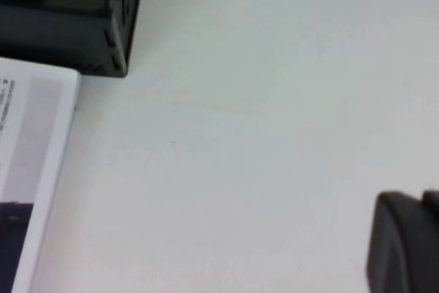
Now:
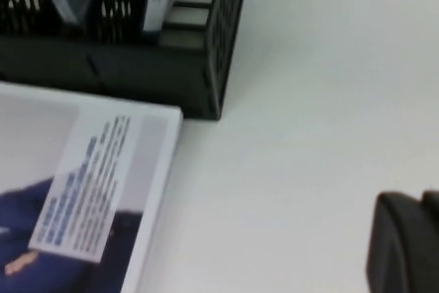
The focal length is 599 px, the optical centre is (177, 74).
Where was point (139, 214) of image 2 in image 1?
[28, 205]
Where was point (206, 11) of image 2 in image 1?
out of view
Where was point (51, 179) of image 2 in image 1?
out of view
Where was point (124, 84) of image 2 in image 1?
[4, 40]
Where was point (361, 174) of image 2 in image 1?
[289, 141]
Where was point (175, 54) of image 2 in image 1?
[67, 16]
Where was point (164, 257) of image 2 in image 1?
[62, 250]
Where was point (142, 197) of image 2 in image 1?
[31, 184]
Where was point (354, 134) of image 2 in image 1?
[283, 92]
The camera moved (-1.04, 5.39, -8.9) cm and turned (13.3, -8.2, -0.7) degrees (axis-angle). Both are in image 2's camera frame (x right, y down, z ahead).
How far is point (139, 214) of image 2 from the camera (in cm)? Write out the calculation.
Match in image 1: (28, 205)
Lens distortion: small
Without the rotation = (28, 205) rotated by (-13.3, 8.2, 0.7) degrees = (106, 354)
Parallax in y = 354 - 214 = 140 px
Pixels from centre = 354 - 74 = 280 px
Depth = (focal length · move down - pixels from centre · move ahead) / parallax = (599 · 5.39 - 280 · (-8.9)) / 140 = (3228.61 - (-2492)) / 140 = 5720.61 / 140 = 40.9 cm
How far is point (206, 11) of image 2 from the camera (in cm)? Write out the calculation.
Match in image 1: out of view, so can't triangulate
Depth by eye ≈ 52.6 cm
